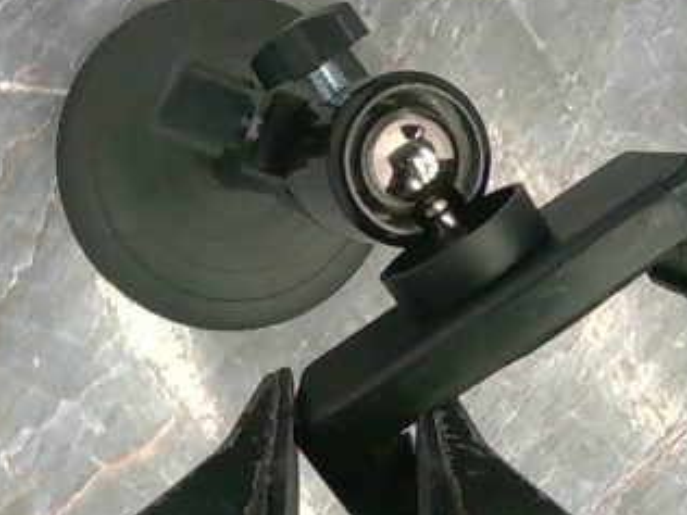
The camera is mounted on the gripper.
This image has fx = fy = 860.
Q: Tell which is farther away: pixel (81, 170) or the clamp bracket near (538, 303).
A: pixel (81, 170)
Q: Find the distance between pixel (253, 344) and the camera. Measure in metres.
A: roughly 0.314 metres
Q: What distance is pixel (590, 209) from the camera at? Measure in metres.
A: roughly 0.125 metres
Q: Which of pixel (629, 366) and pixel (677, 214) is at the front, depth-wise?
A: pixel (677, 214)
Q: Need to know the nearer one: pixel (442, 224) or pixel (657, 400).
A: pixel (442, 224)
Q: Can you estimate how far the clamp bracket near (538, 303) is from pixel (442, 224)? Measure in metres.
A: roughly 0.021 metres
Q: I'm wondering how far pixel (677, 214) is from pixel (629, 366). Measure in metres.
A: roughly 0.227 metres
